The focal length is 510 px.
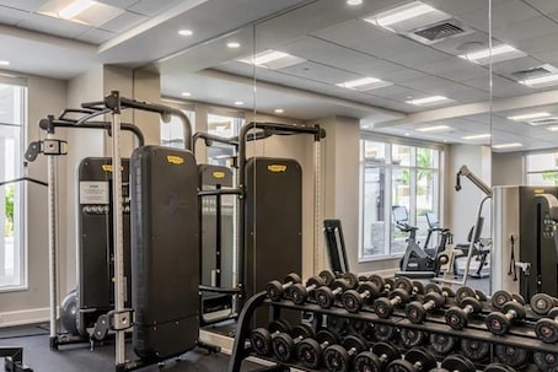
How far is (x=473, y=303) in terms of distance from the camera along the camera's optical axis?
3.19 m

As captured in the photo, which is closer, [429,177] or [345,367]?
[345,367]

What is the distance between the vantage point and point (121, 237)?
416 centimetres

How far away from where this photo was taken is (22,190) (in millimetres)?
6229

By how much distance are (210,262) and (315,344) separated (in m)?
2.38

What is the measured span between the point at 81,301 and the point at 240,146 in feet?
7.31

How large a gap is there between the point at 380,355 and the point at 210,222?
9.17 ft

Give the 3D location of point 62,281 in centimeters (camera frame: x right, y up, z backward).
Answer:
(-282, -124, -640)

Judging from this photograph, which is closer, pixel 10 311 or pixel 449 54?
pixel 449 54

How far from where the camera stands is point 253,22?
484cm

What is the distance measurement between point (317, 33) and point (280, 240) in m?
1.99

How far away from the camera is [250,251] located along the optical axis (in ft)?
15.6

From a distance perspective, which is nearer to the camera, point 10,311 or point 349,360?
point 349,360

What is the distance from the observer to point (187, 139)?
16.8 feet

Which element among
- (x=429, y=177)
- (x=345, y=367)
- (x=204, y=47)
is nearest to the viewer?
(x=345, y=367)

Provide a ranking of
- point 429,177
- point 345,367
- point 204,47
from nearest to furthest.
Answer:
point 345,367 < point 429,177 < point 204,47

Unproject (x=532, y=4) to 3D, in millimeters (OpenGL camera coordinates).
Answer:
(1824, 1309, -3942)

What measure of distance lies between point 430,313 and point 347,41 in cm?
280

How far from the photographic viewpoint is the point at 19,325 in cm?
589

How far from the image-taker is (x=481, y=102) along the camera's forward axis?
12.8ft

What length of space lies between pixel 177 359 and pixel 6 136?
3.68 meters

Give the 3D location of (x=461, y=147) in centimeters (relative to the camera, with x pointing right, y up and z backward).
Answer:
(140, 29, -412)

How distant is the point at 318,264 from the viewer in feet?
15.5
